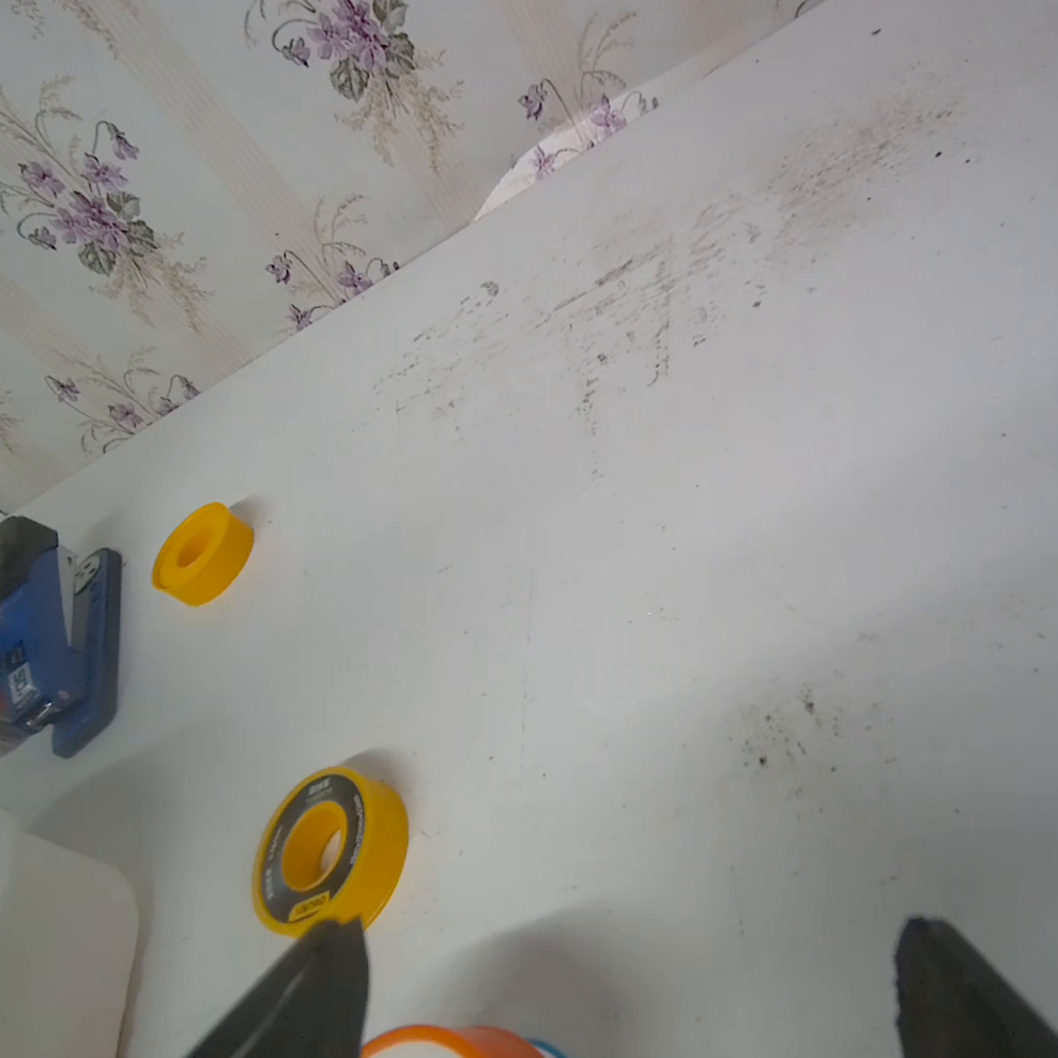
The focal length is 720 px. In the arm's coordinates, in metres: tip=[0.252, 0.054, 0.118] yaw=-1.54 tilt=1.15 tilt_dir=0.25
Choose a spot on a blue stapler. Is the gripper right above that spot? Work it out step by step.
Blue stapler: pixel (58, 644)
Going straight down, the gripper lands at: (816, 1038)
Gap right in the image ≈ -0.383 m
Gap up in the image ≈ 0.176 m
Image right, in the arm's axes = (cos(yaw), sin(yaw)) = (cos(-1.54), sin(-1.54)) = (0.031, -1.000)
Image up, in the arm's axes = (-sin(yaw), cos(yaw)) = (1.000, 0.031)
Move = gap right × image right + gap up × image up = -0.383 × (0.031, -1.000) + 0.176 × (1.000, 0.031) = (0.164, 0.388) m
New position = tip + move = (0.252, 0.054) + (0.164, 0.388) = (0.416, 0.442) m
Distance to move = √(0.164² + 0.388²) = 0.421 m
Lined up (within 0.02 m)? 0.421 ≥ 0.02, so no
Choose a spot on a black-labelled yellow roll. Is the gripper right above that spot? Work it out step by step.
Black-labelled yellow roll: pixel (331, 849)
Going straight down, the gripper lands at: (816, 1038)
Gap right in the image ≈ -0.168 m
Gap up in the image ≈ 0.057 m
Image right, in the arm's axes = (cos(yaw), sin(yaw)) = (cos(-1.54), sin(-1.54)) = (0.031, -1.000)
Image up, in the arm's axes = (-sin(yaw), cos(yaw)) = (1.000, 0.031)
Move = gap right × image right + gap up × image up = -0.168 × (0.031, -1.000) + 0.057 × (1.000, 0.031) = (0.052, 0.170) m
New position = tip + move = (0.252, 0.054) + (0.052, 0.170) = (0.304, 0.224) m
Distance to move = √(0.052² + 0.170²) = 0.178 m
Lined up (within 0.02 m)? 0.178 ≥ 0.02, so no
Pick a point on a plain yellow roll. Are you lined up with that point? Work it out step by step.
Plain yellow roll: pixel (202, 555)
Going straight down, the gripper lands at: (816, 1038)
Gap right in the image ≈ -0.306 m
Gap up in the image ≈ 0.219 m
Image right, in the arm's axes = (cos(yaw), sin(yaw)) = (cos(-1.54), sin(-1.54)) = (0.031, -1.000)
Image up, in the arm's axes = (-sin(yaw), cos(yaw)) = (1.000, 0.031)
Move = gap right × image right + gap up × image up = -0.306 × (0.031, -1.000) + 0.219 × (1.000, 0.031) = (0.210, 0.313) m
New position = tip + move = (0.252, 0.054) + (0.210, 0.313) = (0.462, 0.367) m
Distance to move = √(0.210² + 0.313²) = 0.377 m
Lined up (within 0.02 m)? 0.377 ≥ 0.02, so no
